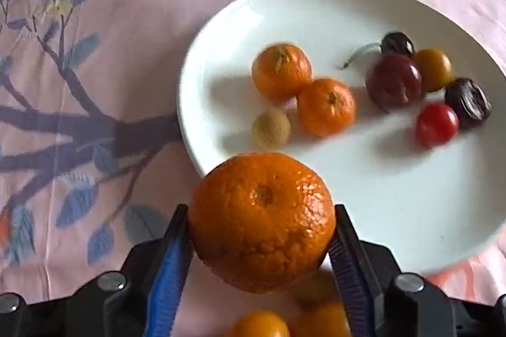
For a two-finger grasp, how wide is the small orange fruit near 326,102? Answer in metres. 0.038 m
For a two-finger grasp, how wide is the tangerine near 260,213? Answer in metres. 0.042 m
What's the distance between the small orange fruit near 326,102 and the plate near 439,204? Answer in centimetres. 10.1 cm
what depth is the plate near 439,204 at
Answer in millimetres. 213 mm
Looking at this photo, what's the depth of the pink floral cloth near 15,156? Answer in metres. 0.224 m
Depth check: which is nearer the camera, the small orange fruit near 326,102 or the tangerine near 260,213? the tangerine
